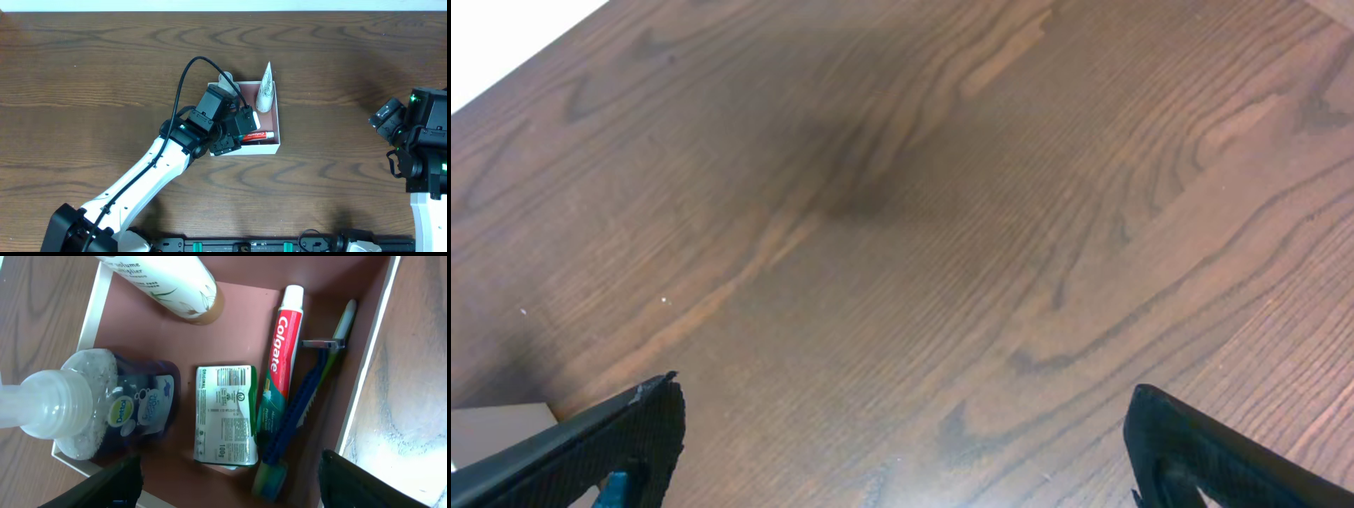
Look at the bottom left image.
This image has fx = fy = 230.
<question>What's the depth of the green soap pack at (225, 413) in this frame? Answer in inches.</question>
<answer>The depth is 7.8 in.</answer>
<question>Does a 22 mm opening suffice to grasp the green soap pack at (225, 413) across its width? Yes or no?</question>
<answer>No</answer>
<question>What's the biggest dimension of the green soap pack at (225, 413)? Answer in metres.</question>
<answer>Somewhere around 0.088 m.</answer>
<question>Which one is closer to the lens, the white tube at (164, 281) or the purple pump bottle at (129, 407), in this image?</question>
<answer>The white tube.</answer>
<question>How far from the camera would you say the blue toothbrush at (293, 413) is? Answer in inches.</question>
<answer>About 7.4 in from the camera.</answer>
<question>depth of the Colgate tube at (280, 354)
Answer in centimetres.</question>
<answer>About 19.5 cm from the camera.</answer>
